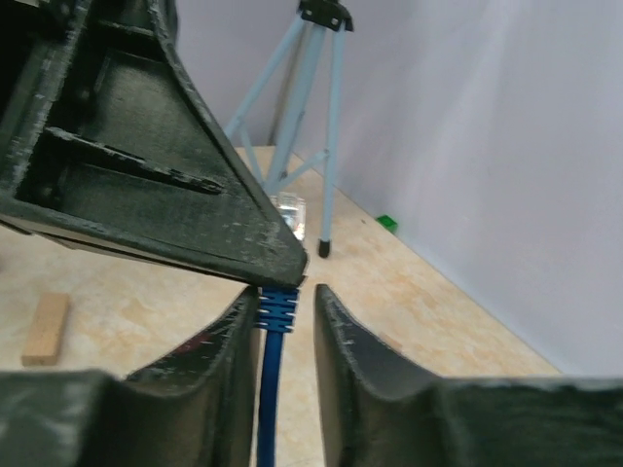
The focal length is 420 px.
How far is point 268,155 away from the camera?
838 mm

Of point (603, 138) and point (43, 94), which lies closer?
point (43, 94)

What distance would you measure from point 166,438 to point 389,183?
29.90 inches

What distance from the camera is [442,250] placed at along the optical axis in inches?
28.64

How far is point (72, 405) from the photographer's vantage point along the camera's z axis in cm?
3.2

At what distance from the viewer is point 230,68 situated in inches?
30.17

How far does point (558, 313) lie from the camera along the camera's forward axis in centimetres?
60.9

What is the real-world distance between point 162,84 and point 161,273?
1.302 ft

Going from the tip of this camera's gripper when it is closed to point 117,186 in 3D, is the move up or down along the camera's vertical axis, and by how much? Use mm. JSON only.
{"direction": "up", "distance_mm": 35}

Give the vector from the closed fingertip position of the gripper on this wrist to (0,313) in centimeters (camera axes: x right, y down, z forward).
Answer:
(-28.2, 5.3, 23.1)

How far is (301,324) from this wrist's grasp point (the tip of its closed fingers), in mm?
361

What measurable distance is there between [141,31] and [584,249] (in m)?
0.619

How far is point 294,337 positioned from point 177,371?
0.414 metres

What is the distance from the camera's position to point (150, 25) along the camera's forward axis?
0.400ft

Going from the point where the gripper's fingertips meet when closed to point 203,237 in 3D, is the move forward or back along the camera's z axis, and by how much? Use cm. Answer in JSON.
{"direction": "back", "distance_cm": 2.8}

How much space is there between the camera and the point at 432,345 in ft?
1.786

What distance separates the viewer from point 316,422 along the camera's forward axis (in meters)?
0.400

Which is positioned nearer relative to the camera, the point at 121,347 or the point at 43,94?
the point at 43,94

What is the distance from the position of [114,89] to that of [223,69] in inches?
27.29

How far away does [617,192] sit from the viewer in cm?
53.3

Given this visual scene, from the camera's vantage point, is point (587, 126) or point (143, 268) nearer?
point (143, 268)

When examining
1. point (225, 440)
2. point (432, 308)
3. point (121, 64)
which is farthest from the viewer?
point (432, 308)

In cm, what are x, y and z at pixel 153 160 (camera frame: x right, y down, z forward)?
(-4.6, -2.1, 12.1)

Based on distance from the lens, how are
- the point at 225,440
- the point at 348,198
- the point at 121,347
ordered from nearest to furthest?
the point at 225,440 → the point at 121,347 → the point at 348,198

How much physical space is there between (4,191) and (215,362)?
6.9 cm

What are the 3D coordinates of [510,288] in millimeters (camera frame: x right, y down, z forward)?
(307, 85, 654)

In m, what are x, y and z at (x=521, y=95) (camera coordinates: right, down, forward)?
(0.295, -0.194, 0.597)
